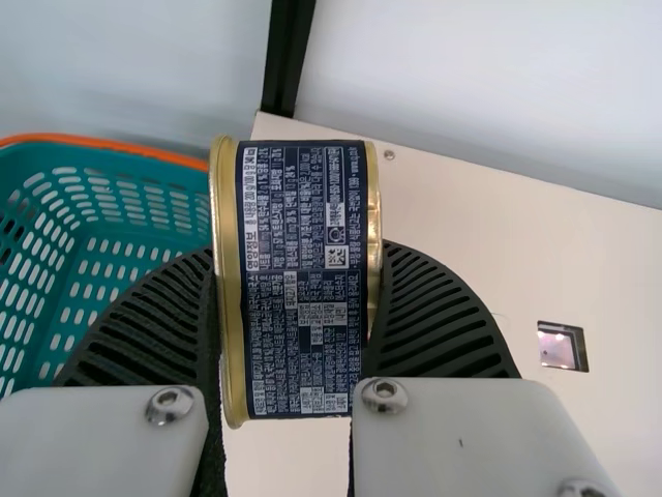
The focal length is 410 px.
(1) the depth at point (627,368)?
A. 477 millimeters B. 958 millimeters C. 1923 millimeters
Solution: A.
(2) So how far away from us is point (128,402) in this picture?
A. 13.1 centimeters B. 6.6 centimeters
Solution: B.
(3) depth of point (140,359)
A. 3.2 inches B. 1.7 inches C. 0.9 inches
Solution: A.
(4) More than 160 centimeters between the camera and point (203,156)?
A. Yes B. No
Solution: B.
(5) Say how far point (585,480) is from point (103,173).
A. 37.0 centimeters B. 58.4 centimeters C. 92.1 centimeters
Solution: B.
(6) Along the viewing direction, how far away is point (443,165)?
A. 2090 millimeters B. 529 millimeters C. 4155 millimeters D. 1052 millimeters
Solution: B.
